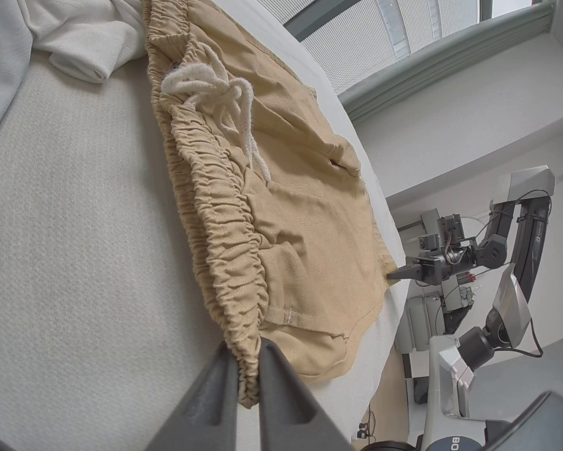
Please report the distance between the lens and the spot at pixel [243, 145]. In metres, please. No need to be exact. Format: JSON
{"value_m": 0.12}
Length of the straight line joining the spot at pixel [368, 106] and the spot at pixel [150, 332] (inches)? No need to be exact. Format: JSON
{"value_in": 86}
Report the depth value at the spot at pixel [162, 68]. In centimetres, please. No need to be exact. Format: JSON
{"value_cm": 10}
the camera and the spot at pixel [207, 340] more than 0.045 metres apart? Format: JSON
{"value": true}
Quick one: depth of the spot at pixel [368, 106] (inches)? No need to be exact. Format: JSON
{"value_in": 70}
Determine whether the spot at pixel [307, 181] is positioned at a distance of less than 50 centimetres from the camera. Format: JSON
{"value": true}
